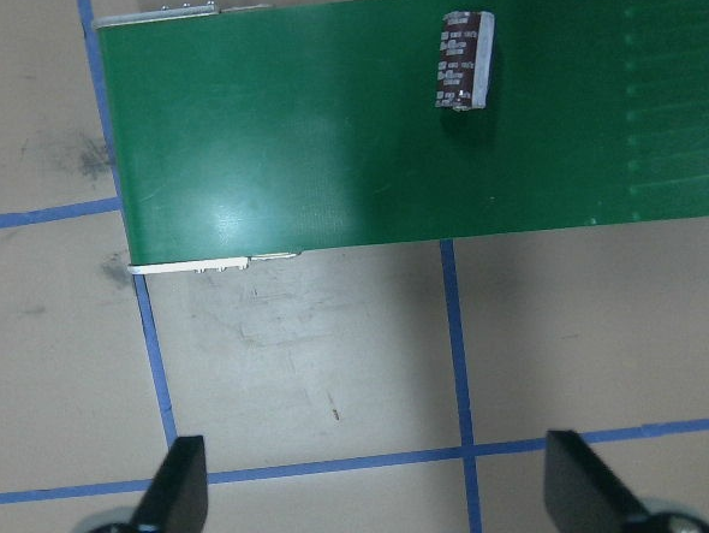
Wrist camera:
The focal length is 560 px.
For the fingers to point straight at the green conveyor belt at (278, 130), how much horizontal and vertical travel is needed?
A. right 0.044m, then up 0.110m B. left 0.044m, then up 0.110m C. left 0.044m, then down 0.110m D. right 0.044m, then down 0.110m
B.
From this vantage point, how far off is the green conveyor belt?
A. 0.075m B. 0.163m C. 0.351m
C.
